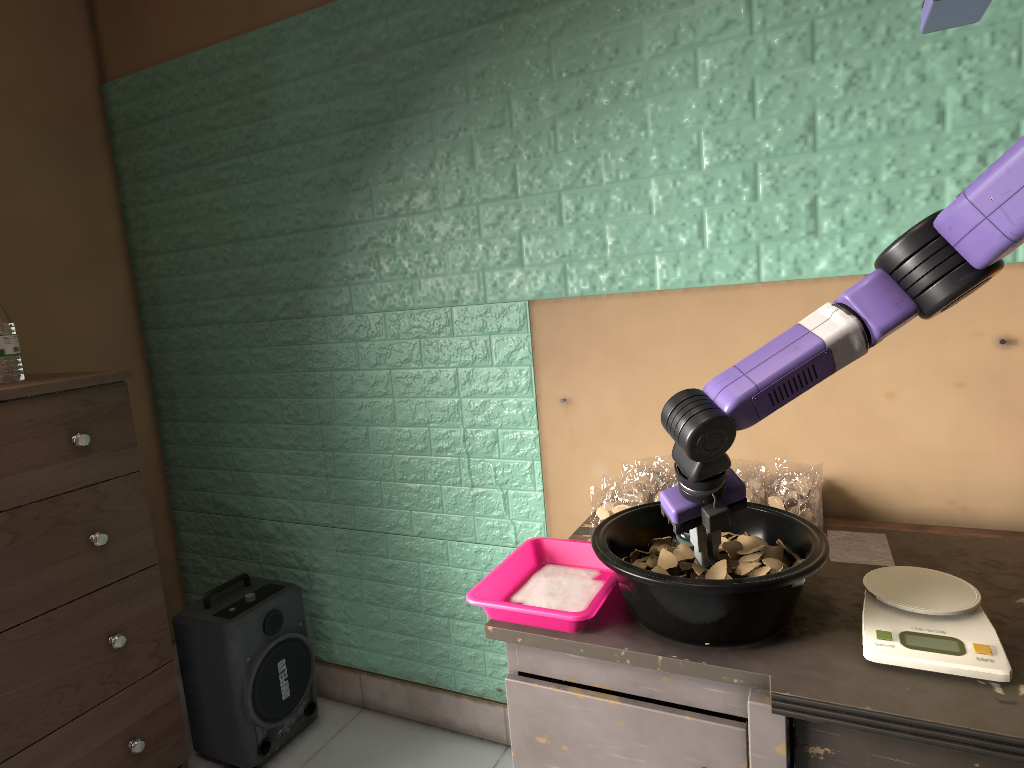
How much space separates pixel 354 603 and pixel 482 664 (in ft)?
1.46

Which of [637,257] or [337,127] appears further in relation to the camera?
[337,127]

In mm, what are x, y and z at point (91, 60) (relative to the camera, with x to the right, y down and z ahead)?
(-1331, -1024, 2047)

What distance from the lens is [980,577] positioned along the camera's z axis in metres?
1.03

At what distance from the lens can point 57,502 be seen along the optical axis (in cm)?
144.7

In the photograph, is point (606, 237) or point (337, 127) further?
point (337, 127)

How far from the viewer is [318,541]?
1.98 meters

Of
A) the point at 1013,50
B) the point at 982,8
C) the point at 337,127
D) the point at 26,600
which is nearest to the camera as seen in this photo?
the point at 982,8

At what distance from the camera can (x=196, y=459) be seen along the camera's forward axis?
2.17 meters

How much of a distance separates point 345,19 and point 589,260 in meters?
0.90

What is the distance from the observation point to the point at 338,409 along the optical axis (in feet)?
6.10

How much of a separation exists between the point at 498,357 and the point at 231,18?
1.23 metres

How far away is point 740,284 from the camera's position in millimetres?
1334

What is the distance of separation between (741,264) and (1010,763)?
90.3 centimetres

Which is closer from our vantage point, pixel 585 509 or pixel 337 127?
pixel 585 509

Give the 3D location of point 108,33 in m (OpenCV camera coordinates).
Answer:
(-1.266, -1.100, 2.028)

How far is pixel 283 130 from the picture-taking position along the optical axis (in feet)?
5.84

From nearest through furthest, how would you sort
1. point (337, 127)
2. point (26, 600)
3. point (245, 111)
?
point (26, 600) → point (337, 127) → point (245, 111)

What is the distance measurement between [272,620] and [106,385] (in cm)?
76.4

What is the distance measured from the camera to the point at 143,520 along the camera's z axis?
5.336 feet

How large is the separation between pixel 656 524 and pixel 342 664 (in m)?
1.34

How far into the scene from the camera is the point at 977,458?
120.3cm

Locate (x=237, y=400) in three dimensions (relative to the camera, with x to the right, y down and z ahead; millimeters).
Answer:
(-865, 52, 2037)
